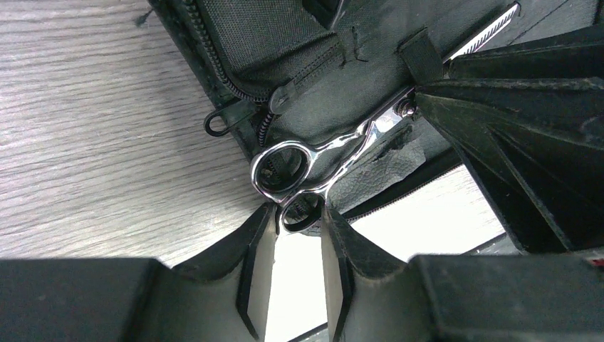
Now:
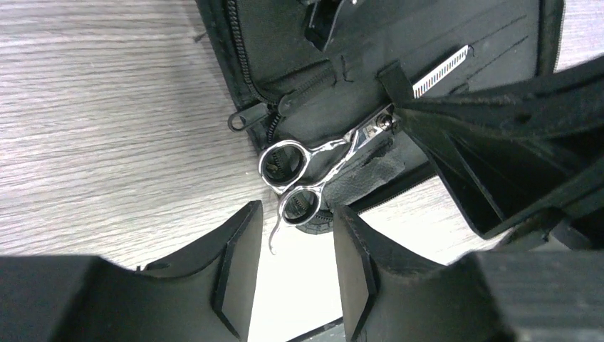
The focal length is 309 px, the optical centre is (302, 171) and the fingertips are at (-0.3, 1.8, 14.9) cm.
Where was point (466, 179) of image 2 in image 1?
[513, 185]
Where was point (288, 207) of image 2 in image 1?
[288, 213]
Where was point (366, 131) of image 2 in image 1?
[382, 122]
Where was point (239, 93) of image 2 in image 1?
[215, 87]
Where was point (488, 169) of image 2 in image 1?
[547, 178]
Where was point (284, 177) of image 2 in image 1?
[282, 182]
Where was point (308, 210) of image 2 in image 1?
[311, 213]
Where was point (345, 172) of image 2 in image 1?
[354, 167]
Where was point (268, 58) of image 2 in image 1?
[252, 38]
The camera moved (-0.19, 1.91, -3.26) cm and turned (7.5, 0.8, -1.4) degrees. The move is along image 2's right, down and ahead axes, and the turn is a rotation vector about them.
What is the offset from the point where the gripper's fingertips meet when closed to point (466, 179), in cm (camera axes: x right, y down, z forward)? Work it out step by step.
In image 1: (513, 185)
Lens distortion: small
With the camera's turn undone = (513, 185) rotated by (-7.5, -0.8, 1.4) degrees = (509, 231)
Parallax in y = 231 - 179 = 52 px
Pixels from centre = 231 - 171 = 60 px
Depth = (focal length * move down - pixels from centre * move ahead) / parallax = (309 * 1.91 - 60 * (-3.26)) / 52 = (590.19 - (-195.6)) / 52 = 785.79 / 52 = 15.1 cm
Right of the camera = (x - centre x) * depth / focal length = (466 - 302) * 15.1 / 309 = 8.0 cm
Down from the camera = (y - centre y) * depth / focal length = (179 - 171) * 15.1 / 309 = 0.4 cm
From the fingertips = (right, down, depth) - fingertips = (8.0, 0.4, 15.1) - (-0.3, 1.8, 14.9) = (8.3, -1.4, 0.2) cm
If I closed now, would that point be between the fingertips? no
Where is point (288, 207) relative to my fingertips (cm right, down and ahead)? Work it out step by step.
In image 1: (288, 213)
Lens distortion: small
With the camera's turn undone = (288, 213) rotated by (-7.5, -0.8, 1.4) degrees = (282, 255)
Parallax in y = 255 - 207 = 48 px
Pixels from centre = 255 - 171 = 84 px
Depth = (focal length * move down - pixels from centre * move ahead) / parallax = (309 * 1.91 - 84 * (-3.26)) / 48 = (590.19 - (-273.84)) / 48 = 864.03 / 48 = 18.0 cm
Right of the camera = (x - centre x) * depth / focal length = (288 - 302) * 18.0 / 309 = -0.8 cm
Down from the camera = (y - centre y) * depth / focal length = (207 - 171) * 18.0 / 309 = 2.1 cm
From the fingertips = (right, down, depth) - fingertips = (-0.8, 2.1, 18.0) - (-0.3, 1.8, 14.9) = (-0.5, 0.3, 3.1) cm
If I closed now, would that point be between the fingertips? no
